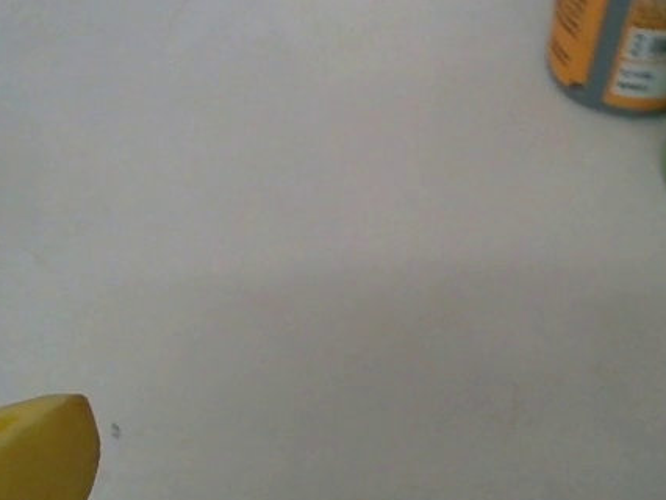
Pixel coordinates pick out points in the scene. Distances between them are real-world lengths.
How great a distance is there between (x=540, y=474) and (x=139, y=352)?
108 mm

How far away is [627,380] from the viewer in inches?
5.79

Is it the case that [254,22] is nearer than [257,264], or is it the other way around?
[257,264]

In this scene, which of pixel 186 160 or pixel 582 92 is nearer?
pixel 582 92

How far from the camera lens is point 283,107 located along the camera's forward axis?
8.41 inches

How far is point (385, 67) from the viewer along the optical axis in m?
0.21

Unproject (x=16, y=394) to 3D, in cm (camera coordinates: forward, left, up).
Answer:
(17.5, 8.4, -3.8)

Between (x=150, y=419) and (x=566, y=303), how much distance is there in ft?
0.37

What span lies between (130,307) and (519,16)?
6.58 inches

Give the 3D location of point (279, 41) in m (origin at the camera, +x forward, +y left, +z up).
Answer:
(0.231, 0.020, 0.079)

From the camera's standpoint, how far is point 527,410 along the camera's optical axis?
148 mm

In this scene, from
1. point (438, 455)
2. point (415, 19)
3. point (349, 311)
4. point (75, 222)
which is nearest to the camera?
point (438, 455)

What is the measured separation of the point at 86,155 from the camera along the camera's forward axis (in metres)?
0.22

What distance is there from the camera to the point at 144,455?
16.0 centimetres

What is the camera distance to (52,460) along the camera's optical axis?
9.0 cm

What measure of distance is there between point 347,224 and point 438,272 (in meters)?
0.03

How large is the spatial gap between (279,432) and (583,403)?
75mm

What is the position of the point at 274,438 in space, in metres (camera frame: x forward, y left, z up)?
(0.156, 0.014, -0.046)

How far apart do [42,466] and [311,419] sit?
3.05 inches

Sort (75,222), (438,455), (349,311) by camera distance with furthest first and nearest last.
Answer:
1. (75,222)
2. (349,311)
3. (438,455)

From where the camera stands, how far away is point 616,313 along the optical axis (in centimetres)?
15.6

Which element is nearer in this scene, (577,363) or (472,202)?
(577,363)

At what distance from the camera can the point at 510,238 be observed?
17.2cm
